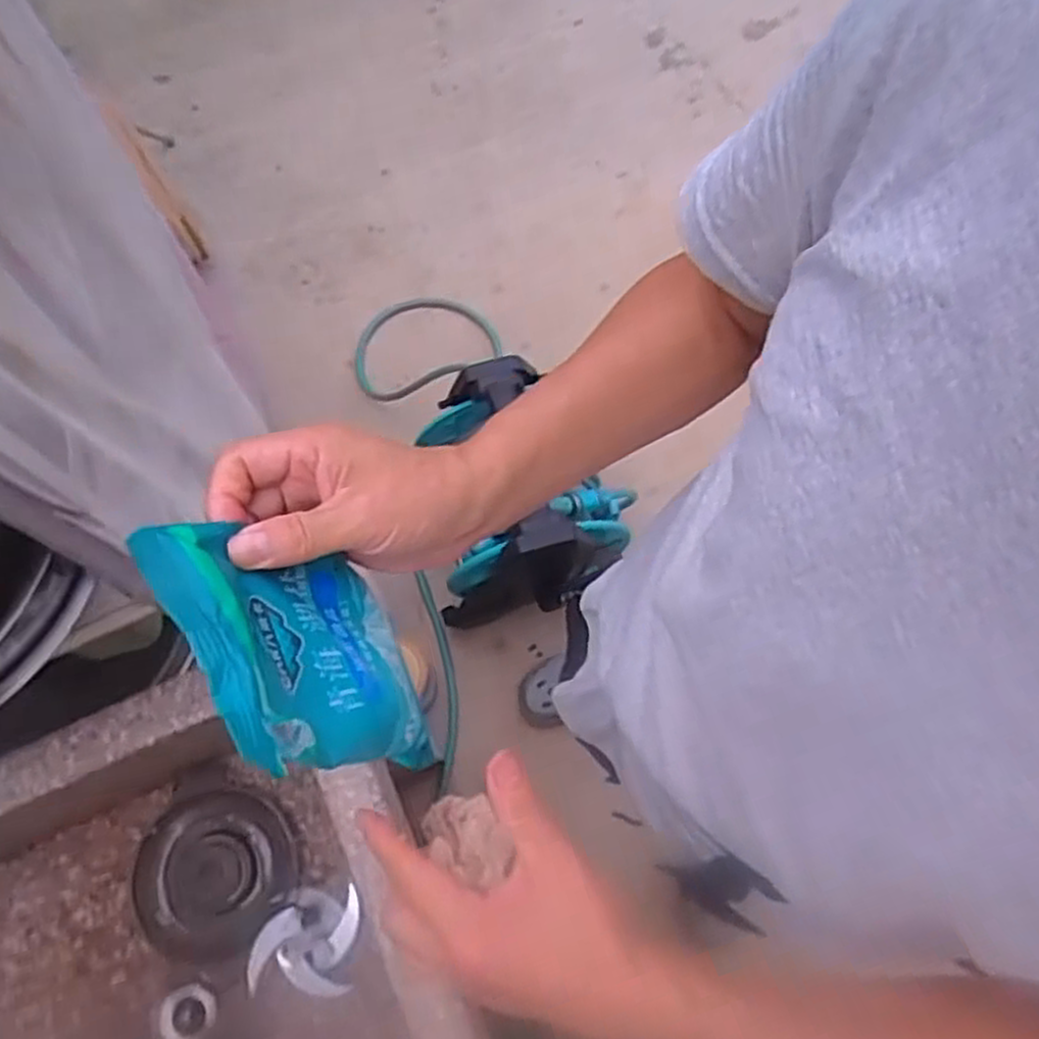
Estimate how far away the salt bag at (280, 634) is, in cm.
36.8
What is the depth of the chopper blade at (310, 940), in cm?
79.3
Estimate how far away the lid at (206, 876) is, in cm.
83.5
